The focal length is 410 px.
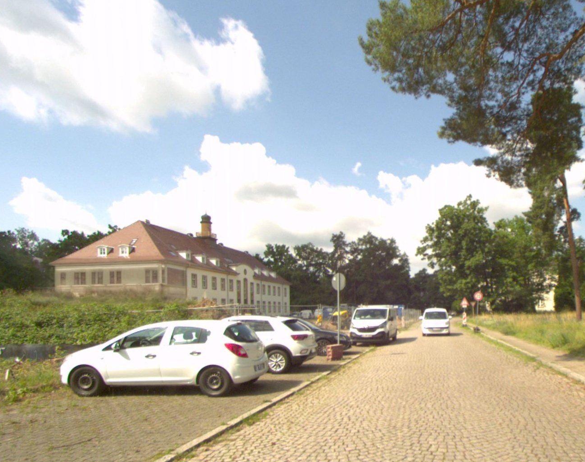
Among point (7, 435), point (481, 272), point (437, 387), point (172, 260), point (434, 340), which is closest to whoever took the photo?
point (7, 435)

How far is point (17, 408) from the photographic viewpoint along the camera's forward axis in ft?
28.1

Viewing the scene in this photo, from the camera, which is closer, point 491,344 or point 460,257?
point 491,344

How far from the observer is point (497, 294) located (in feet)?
168

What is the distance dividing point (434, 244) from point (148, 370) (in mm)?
53940

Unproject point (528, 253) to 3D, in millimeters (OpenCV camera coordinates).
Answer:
(36436, 2495, 57260)

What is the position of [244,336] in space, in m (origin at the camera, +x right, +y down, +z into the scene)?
(-0.97, 2.32, 9.41)

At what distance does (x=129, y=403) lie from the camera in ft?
28.7

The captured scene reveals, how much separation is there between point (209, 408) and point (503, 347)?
13456 mm

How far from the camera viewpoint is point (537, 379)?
315 inches

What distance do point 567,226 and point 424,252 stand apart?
24.0 metres

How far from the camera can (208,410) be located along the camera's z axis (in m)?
7.64

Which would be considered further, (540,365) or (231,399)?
(540,365)

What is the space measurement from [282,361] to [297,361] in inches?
14.7

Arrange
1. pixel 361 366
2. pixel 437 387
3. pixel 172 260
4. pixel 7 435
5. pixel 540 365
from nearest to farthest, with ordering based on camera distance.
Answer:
pixel 7 435 < pixel 437 387 < pixel 540 365 < pixel 361 366 < pixel 172 260

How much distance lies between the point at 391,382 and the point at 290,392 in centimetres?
233

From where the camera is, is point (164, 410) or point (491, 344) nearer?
point (164, 410)

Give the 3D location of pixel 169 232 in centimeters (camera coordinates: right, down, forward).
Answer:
(-1899, 90, 7886)

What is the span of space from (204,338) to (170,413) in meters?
1.47

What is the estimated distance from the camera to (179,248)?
74.4m

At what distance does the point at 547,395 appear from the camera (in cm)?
642

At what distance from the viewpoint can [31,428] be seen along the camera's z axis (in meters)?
7.28

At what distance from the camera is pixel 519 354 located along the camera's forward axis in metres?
13.0
